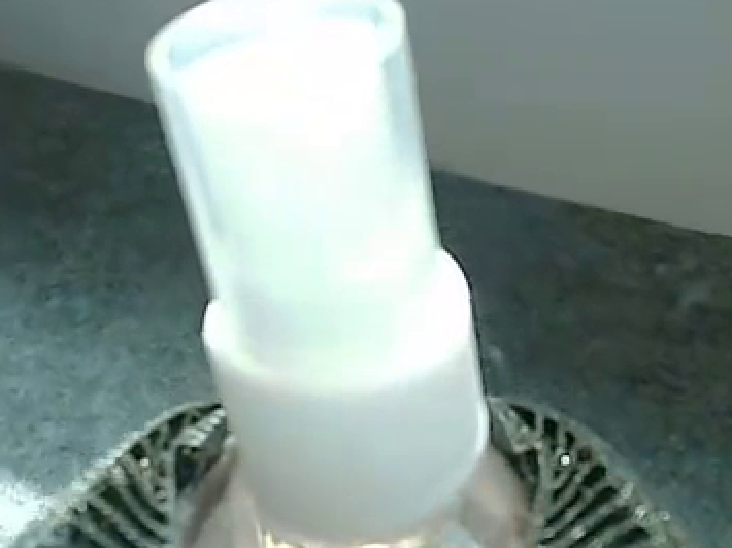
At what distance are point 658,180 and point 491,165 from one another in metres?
0.056

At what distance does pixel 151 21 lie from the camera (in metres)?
0.343

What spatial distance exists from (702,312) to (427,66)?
0.383ft

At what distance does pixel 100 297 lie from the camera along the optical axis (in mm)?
290

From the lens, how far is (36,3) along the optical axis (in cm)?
36.3

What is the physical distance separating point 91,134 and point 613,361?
0.692ft

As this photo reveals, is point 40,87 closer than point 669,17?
No

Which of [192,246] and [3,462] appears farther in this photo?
[192,246]

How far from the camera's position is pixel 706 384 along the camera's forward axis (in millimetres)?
254

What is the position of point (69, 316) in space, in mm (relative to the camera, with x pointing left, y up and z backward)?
(89, -13, -285)

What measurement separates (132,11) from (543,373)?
0.203m

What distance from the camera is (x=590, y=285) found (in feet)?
0.930

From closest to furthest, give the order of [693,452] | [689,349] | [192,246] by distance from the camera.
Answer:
[693,452] → [689,349] → [192,246]

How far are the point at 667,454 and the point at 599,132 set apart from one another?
0.106m

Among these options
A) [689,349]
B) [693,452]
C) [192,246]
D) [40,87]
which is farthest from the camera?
[40,87]

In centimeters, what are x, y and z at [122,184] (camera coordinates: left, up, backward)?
(8.6, 3.2, -33.1)

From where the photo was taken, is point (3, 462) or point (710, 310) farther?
point (710, 310)

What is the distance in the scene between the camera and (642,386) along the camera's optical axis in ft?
0.837

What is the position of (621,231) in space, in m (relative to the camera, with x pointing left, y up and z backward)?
(-0.083, 0.014, -0.300)

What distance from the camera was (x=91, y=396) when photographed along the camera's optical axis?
26.2 cm

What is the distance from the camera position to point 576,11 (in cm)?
26.9

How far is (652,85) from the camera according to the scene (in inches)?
10.77

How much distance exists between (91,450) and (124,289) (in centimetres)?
6.0
